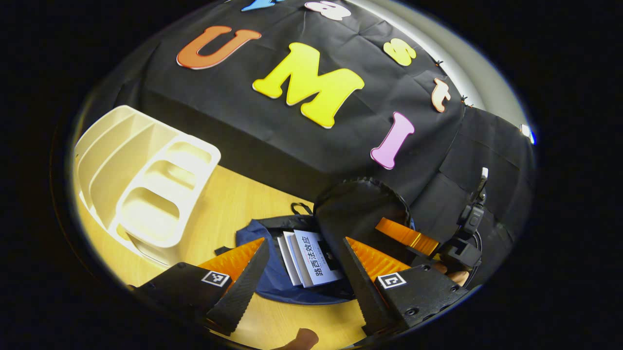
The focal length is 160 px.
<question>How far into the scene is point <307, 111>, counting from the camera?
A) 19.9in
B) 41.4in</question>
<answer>A</answer>
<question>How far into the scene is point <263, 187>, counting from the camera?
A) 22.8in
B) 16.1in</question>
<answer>A</answer>
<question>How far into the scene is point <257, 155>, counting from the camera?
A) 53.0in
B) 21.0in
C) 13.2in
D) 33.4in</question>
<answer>B</answer>
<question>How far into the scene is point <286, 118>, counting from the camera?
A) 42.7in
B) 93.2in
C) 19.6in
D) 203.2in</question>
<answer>C</answer>
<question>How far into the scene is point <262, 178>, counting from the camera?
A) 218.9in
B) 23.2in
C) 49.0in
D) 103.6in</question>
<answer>B</answer>
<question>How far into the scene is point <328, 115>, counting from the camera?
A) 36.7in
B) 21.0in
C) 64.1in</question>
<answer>B</answer>
